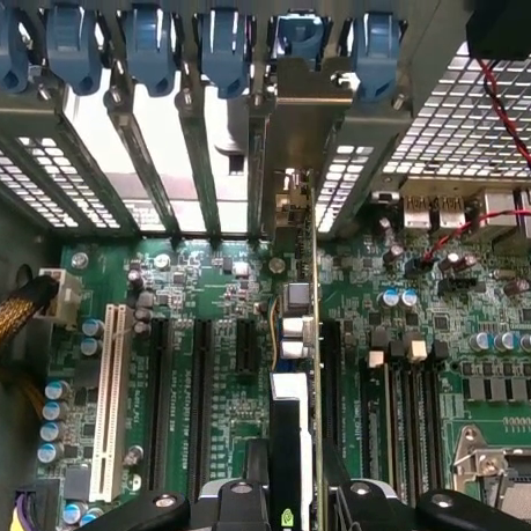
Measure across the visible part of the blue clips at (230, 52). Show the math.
Actual size ~ 1.2 cm
Edges: (201, 54), (246, 52)
Apparent size = sqrt((246 - 201)**2 + (54 - 52)**2) = 45 px
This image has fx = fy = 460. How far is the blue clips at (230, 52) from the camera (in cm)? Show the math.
Depth = focal length * actual size / apparent size = 460 * 1.2 / 45 = 12.3 cm
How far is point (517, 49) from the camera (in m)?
0.113
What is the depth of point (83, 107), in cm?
13.5
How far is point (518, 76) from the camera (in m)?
0.142
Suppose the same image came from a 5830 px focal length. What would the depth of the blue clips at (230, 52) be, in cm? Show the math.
Depth = focal length * actual size / apparent size = 5830 * 1.2 / 45 = 155.5 cm
